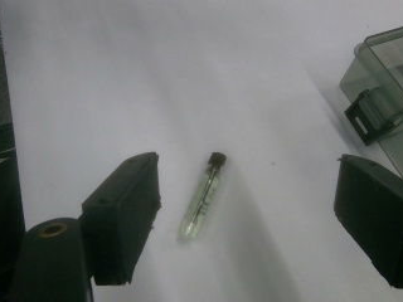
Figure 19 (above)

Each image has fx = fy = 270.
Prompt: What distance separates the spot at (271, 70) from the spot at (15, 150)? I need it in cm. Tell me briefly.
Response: Estimated: 17.5 cm.

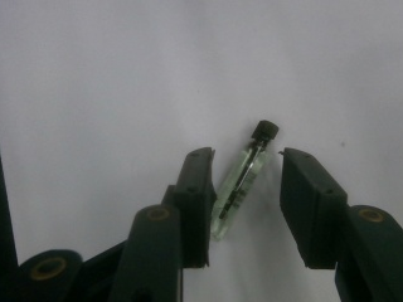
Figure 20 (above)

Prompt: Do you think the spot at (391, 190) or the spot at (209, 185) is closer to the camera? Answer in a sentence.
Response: The spot at (209, 185) is nearer.

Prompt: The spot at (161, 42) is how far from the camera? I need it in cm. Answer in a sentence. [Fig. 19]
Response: It's 20.8 cm away.

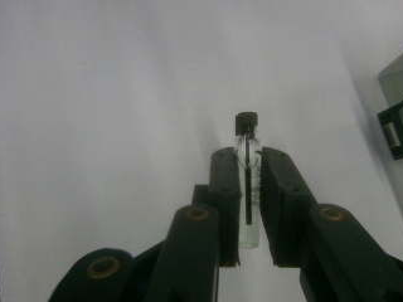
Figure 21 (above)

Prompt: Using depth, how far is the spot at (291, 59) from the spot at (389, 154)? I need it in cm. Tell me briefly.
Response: About 7.5 cm.

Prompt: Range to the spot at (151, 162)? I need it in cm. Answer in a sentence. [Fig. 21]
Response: It's roughly 14.3 cm from the lens.

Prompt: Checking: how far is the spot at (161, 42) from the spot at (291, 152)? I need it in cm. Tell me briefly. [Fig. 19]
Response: roughly 12.6 cm

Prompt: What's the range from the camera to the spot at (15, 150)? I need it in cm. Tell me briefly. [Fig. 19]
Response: Approximately 17.8 cm.

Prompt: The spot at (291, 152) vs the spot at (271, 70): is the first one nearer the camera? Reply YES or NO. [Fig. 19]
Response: YES.

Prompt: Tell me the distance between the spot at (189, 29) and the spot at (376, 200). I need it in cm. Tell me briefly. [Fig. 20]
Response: Estimated: 10.9 cm.

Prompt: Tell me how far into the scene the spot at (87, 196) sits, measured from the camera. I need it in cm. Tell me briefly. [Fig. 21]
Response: About 14.1 cm from the camera.

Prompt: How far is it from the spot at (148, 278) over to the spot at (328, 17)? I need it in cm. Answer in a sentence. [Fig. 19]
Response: They're about 23.0 cm apart.

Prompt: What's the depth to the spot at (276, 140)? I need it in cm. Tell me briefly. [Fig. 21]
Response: Maybe 14.3 cm.

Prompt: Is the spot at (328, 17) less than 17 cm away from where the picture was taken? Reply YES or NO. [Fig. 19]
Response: NO.

